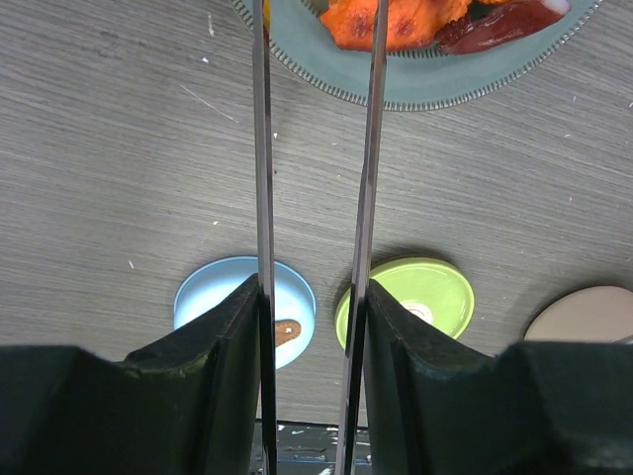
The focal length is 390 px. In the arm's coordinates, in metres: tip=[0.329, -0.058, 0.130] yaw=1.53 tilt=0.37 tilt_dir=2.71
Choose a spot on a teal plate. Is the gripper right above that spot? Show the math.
Teal plate: at (427, 79)
Spot straight below the gripper: (286, 172)
Error right in the picture ≈ 0.077 m
Error up in the picture ≈ 0.059 m
Picture right, in the arm's axes = (cos(yaw), sin(yaw)) = (cos(1.53), sin(1.53)) = (0.041, 0.999)
Picture up, in the arm's axes = (-sin(yaw), cos(yaw)) = (-0.999, 0.041)
Move = error right × picture right + error up × picture up = 0.077 × (0.041, 0.999) + 0.059 × (-0.999, 0.041) = (-0.056, 0.079) m
Goal = tip + move = (0.329, -0.058) + (-0.056, 0.079) = (0.273, 0.021) m
Length of the move = √((-0.056)² + 0.079²) = 0.097 m
Lined up (within 0.02 m)? 0.097 ≥ 0.02, so no
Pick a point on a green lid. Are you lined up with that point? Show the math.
Green lid: at (429, 287)
Spot straight below the gripper: (286, 172)
Error right in the picture ≈ 0.108 m
Error up in the picture ≈ -0.097 m
Picture right, in the arm's axes = (cos(yaw), sin(yaw)) = (cos(1.53), sin(1.53)) = (0.041, 0.999)
Picture up, in the arm's axes = (-sin(yaw), cos(yaw)) = (-0.999, 0.041)
Move = error right × picture right + error up × picture up = 0.108 × (0.041, 0.999) + (-0.097) × (-0.999, 0.041) = (0.101, 0.104) m
Goal = tip + move = (0.329, -0.058) + (0.101, 0.104) = (0.430, 0.046) m
Length of the move = √(0.101² + 0.104²) = 0.145 m
Lined up (within 0.02 m)? 0.145 ≥ 0.02, so no
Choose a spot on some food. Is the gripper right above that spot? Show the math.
Food: at (418, 22)
Spot straight below the gripper: (286, 172)
Error right in the picture ≈ 0.064 m
Error up in the picture ≈ 0.087 m
Picture right, in the arm's axes = (cos(yaw), sin(yaw)) = (cos(1.53), sin(1.53)) = (0.041, 0.999)
Picture up, in the arm's axes = (-sin(yaw), cos(yaw)) = (-0.999, 0.041)
Move = error right × picture right + error up × picture up = 0.064 × (0.041, 0.999) + 0.087 × (-0.999, 0.041) = (-0.084, 0.068) m
Goal = tip + move = (0.329, -0.058) + (-0.084, 0.068) = (0.245, 0.010) m
Length of the move = √((-0.084)² + 0.068²) = 0.108 m
Lined up (within 0.02 m)? 0.108 ≥ 0.02, so no
